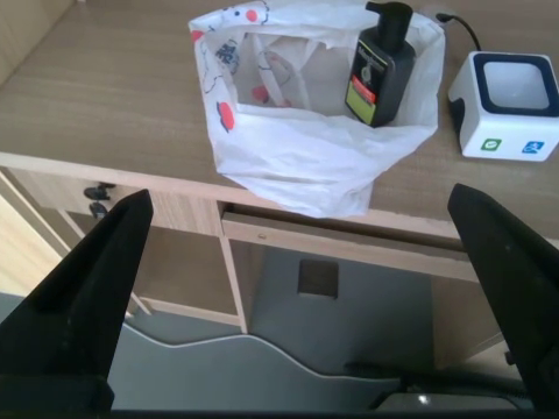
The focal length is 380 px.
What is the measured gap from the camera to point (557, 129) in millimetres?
413

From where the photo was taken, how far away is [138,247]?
118mm

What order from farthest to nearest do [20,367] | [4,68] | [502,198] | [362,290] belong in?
[362,290]
[4,68]
[502,198]
[20,367]

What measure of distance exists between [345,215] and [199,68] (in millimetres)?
216

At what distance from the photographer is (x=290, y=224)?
1.684 feet

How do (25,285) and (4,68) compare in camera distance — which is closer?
(4,68)

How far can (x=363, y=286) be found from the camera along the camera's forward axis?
1.12 m

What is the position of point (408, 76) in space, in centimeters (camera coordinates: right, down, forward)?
(13.6, -14.1, 41.4)

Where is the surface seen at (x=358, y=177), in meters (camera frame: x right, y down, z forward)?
(0.076, -0.031, 0.378)

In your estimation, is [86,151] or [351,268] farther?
[351,268]

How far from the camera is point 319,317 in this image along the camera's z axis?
1.06 metres

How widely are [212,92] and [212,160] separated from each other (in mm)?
90

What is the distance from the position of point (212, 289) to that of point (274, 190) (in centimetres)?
65.9

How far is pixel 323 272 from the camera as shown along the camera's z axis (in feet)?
3.65

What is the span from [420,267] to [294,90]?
28.9cm

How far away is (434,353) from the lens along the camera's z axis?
996 millimetres

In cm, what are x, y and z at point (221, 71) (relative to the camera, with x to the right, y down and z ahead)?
(-5.5, -13.1, 36.5)

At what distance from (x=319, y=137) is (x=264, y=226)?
19.2 centimetres

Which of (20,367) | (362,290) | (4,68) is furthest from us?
(362,290)

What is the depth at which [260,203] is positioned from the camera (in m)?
0.43

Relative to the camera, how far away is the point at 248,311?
3.126 feet

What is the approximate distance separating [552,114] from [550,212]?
0.10 metres

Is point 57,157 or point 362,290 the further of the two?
point 362,290
